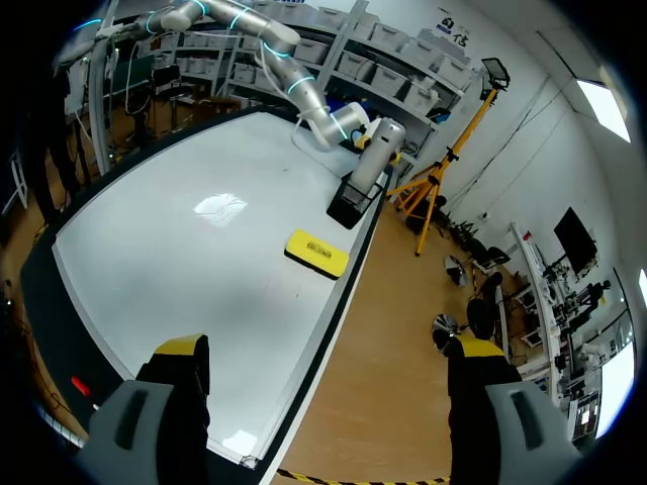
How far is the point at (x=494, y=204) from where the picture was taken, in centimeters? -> About 212.0 centimeters
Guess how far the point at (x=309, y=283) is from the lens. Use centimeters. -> About 35.8 centimeters
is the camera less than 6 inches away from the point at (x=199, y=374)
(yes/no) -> Yes
